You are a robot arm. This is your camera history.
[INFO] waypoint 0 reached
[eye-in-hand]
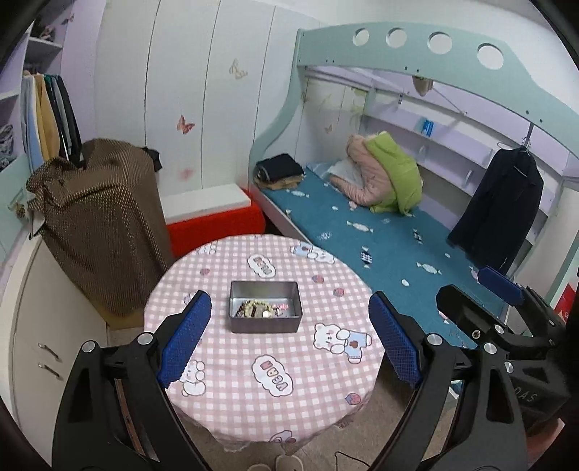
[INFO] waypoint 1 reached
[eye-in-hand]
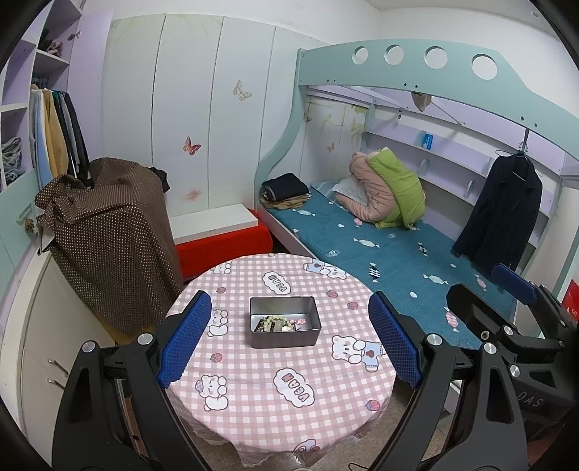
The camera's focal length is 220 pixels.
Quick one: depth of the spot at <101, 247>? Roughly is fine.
The spot at <101, 247> sits about 609 millimeters away.
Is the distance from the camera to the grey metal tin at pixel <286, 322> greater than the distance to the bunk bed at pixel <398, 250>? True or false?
False
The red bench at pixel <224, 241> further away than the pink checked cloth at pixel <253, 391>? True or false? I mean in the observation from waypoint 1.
True
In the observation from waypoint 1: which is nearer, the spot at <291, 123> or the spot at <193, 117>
Looks like the spot at <193, 117>.
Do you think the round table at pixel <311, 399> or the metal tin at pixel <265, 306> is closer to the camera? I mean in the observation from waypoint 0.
The round table is closer.
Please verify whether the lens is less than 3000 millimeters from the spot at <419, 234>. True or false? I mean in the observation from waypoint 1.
True
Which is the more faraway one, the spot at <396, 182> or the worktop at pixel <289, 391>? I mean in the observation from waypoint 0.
The spot at <396, 182> is deeper.
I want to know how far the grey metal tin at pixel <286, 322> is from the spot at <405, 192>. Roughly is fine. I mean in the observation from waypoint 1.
Roughly 1358 millimeters in a straight line.
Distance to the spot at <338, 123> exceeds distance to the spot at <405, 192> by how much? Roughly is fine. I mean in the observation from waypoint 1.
About 391 millimeters.
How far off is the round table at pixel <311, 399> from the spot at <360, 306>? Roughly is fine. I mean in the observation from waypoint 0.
About 266 millimeters, straight-line.
